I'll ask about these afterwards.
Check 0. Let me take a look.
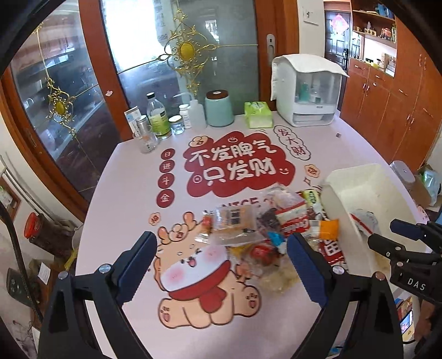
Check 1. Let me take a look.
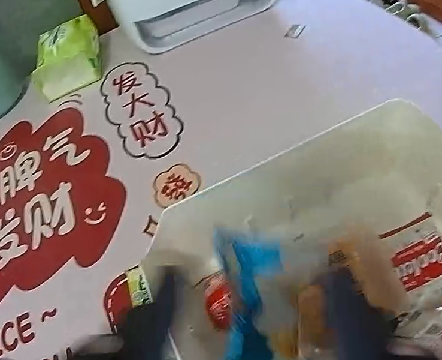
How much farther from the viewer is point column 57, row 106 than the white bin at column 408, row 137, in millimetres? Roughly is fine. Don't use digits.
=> Two hundred twenty-nine millimetres
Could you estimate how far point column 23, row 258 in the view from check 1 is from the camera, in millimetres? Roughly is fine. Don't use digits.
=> Three hundred sixty-one millimetres
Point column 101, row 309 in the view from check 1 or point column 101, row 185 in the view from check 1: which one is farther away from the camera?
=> Point column 101, row 185 in the view from check 1
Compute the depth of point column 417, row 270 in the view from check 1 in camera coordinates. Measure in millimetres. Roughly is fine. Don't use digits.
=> Two hundred fifty-five millimetres
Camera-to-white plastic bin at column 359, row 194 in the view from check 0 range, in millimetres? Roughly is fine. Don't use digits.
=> Three hundred seventy-six millimetres
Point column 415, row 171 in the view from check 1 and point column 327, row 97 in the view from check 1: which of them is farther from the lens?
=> Point column 327, row 97 in the view from check 1
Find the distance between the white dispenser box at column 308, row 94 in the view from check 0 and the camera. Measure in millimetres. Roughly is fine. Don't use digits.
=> Five hundred thirteen millimetres
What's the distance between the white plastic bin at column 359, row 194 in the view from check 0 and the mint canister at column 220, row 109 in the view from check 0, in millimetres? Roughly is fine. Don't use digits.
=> Five hundred sixty-six millimetres
